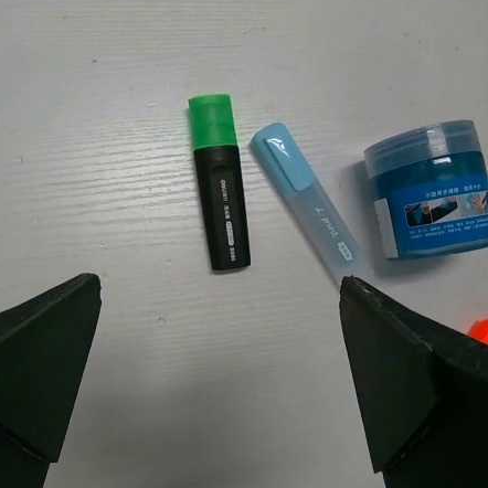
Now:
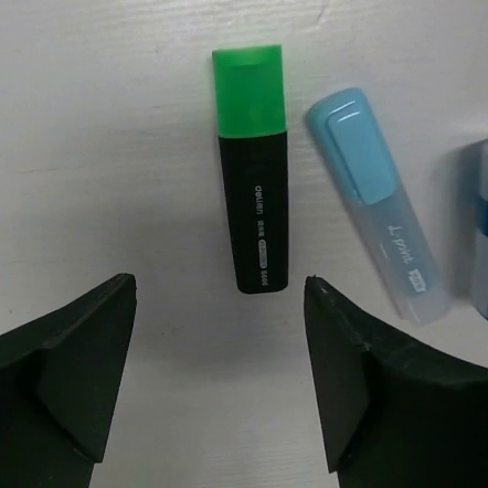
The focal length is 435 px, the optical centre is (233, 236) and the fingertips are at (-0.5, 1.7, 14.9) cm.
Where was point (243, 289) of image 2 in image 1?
[216, 268]
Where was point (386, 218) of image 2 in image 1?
[313, 202]
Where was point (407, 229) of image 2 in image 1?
[329, 210]
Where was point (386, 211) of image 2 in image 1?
[312, 196]
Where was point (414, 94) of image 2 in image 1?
[315, 130]
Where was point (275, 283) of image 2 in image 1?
[241, 259]
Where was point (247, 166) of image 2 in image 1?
[214, 165]
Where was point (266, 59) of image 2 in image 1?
[221, 100]
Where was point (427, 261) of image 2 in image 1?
[349, 238]
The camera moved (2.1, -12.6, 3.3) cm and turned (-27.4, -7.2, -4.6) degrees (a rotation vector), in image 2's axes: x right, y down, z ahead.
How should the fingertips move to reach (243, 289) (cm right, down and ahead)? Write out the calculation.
Match in image 1: (216, 268)
Lens distortion: small
Corrected for the turn = (216, 268) rotated by (27.4, 7.2, 4.6) degrees = (279, 50)
Shift in y = 50 - 289 = -239 px
Pixels from centre = 50 - 236 = -186 px
Depth = (focal length * move down - pixels from centre * move ahead) / shift = (435 * (-12.6) - (-186) * 3.3) / (-239) = (-5481 - (-613.8)) / (-239) = -4867.2 / (-239) = 20.4 cm
Right of the camera = (x - centre x) * depth / focal length = (243 - 233) * 20.4 / 435 = 0.5 cm
Down from the camera = (y - centre y) * depth / focal length = (289 - 236) * 20.4 / 435 = 2.5 cm
From the fingertips = (right, down, depth) - fingertips = (0.5, 2.5, 20.4) - (-0.5, 1.7, 14.9) = (1.0, 0.8, 5.5) cm
Is that point where the fingertips would close? no
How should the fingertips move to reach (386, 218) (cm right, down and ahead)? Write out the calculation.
Match in image 1: (313, 202)
Lens distortion: small
Corrected for the turn = (313, 202) rotated by (27.4, 7.2, 4.6) degrees = (404, -29)
Shift in y = -29 - 218 = -247 px
Pixels from centre = -29 - 236 = -265 px
Depth = (focal length * move down - pixels from centre * move ahead) / shift = (435 * (-12.6) - (-265) * 3.3) / (-247) = (-5481 - (-874.5)) / (-247) = -4606.5 / (-247) = 18.6 cm
Right of the camera = (x - centre x) * depth / focal length = (386 - 233) * 18.6 / 435 = 6.5 cm
Down from the camera = (y - centre y) * depth / focal length = (218 - 236) * 18.6 / 435 = -0.8 cm
From the fingertips = (right, down, depth) - fingertips = (6.5, -0.8, 18.6) - (-0.5, 1.7, 14.9) = (7.0, -2.5, 3.7) cm
Is that point where the fingertips would close? no
